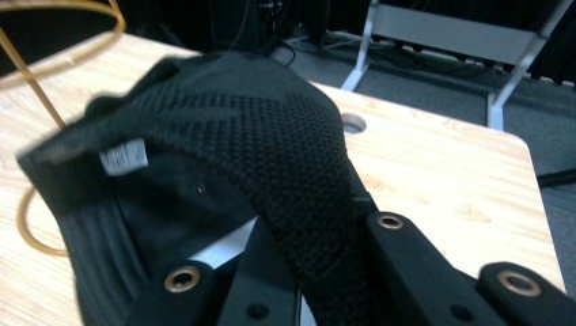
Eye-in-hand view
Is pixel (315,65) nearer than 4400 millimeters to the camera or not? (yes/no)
yes
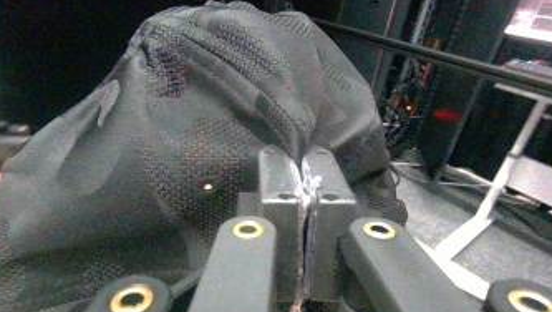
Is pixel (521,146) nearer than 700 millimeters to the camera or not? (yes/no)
no
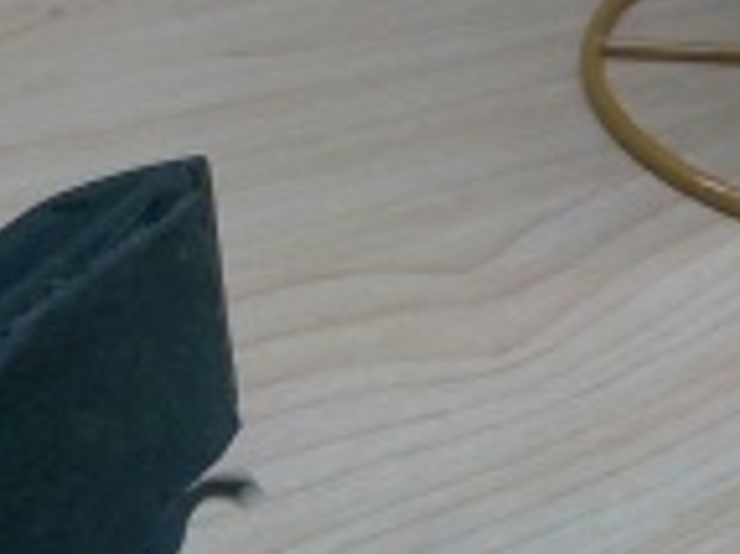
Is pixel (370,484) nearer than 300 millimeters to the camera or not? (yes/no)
yes
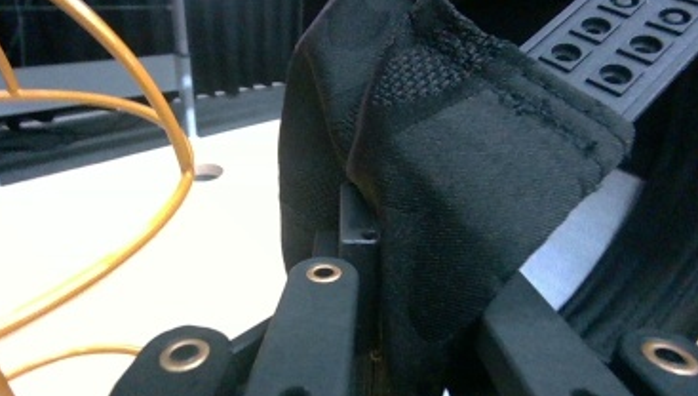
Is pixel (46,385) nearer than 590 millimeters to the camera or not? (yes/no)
yes
